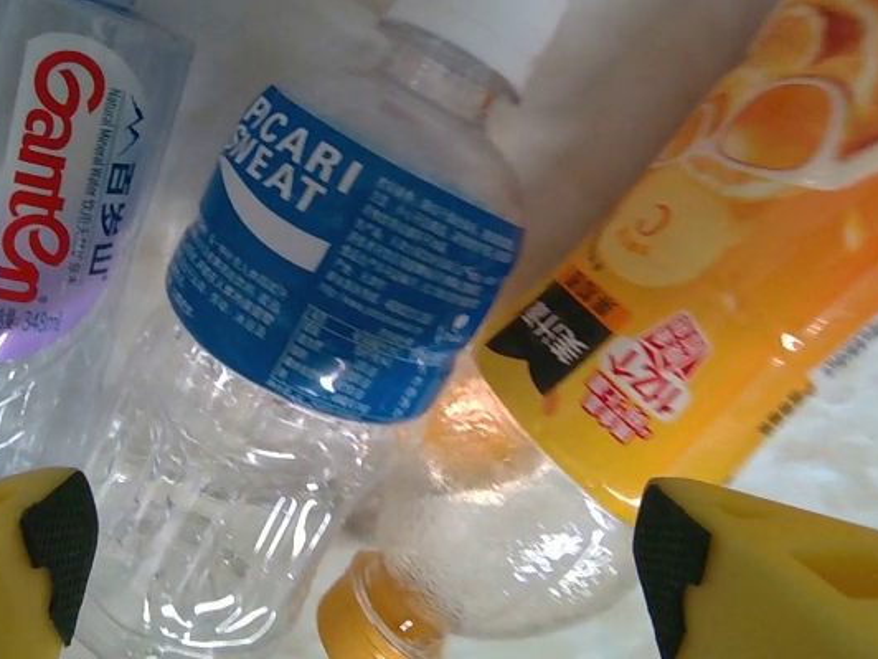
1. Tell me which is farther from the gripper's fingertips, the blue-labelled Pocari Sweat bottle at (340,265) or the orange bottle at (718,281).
orange bottle
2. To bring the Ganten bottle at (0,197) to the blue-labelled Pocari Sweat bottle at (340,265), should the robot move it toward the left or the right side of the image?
right
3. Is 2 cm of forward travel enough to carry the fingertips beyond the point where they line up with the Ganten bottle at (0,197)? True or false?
False.
